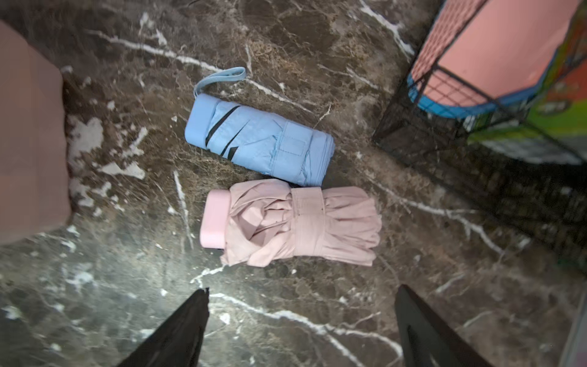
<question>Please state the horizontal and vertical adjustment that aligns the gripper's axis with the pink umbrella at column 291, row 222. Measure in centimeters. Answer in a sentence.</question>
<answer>Aligning the claw with the pink umbrella at column 291, row 222 in the tool frame takes 0.5 cm to the left and 2.9 cm down.</answer>
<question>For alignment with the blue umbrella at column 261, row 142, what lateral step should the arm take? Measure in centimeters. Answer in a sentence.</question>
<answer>The off-center distance of the blue umbrella at column 261, row 142 from the gripper centerline is 3.7 cm to the left.</answer>
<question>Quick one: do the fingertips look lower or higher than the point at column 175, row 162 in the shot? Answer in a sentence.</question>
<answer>In the shot, the fingertips appear lower than the point at column 175, row 162.</answer>
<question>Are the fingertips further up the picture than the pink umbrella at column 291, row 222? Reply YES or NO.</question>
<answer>NO.</answer>
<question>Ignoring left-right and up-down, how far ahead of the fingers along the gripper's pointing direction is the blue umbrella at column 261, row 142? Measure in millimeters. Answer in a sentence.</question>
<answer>In the gripper's forward direction, the gap from the tips to the blue umbrella at column 261, row 142 measures 143 mm.</answer>
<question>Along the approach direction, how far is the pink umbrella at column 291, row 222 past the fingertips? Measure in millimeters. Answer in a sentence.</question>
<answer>Only counting the approach direction, the pink umbrella at column 291, row 222 is forward of the fingertip plane by 96 mm.</answer>
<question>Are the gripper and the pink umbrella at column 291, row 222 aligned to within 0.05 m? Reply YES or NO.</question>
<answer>YES</answer>
